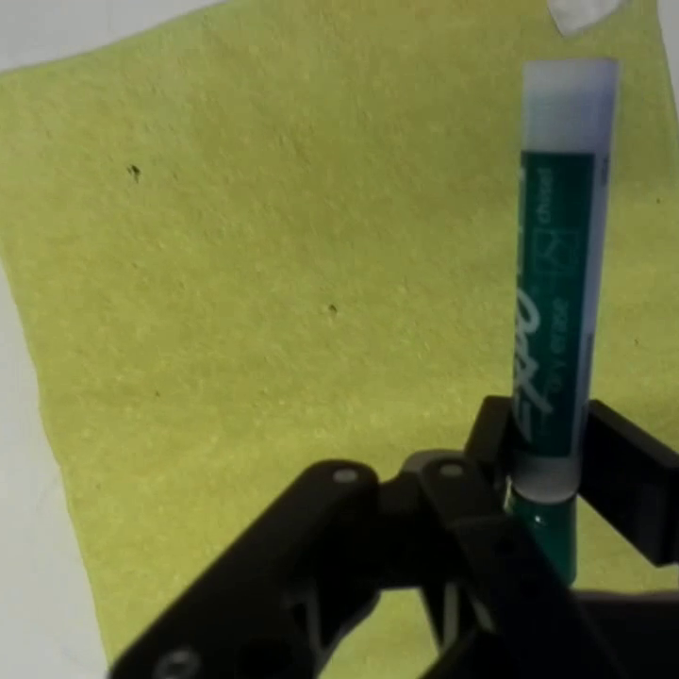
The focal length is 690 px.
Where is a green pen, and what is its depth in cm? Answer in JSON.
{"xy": [568, 86], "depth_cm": 12.3}
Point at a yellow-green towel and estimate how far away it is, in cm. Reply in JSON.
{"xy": [245, 171], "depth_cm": 31.1}
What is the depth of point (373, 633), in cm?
11.6
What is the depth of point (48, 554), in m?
0.353
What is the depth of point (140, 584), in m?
0.350
